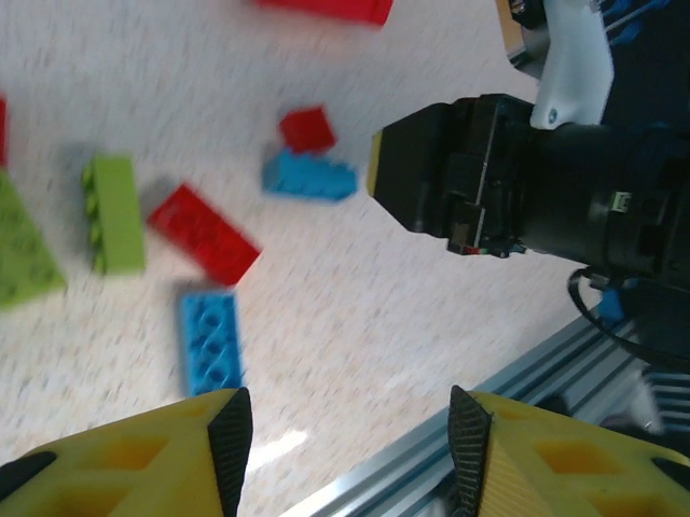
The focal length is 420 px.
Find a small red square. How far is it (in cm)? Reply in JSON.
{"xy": [307, 128], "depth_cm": 30.5}
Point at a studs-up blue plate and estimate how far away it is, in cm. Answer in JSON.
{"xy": [210, 340], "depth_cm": 24.6}
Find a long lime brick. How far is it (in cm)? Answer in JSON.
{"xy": [113, 211], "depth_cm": 21.8}
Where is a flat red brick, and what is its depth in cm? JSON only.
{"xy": [203, 233], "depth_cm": 25.4}
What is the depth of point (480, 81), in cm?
47.3
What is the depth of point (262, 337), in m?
0.285
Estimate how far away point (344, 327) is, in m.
0.322
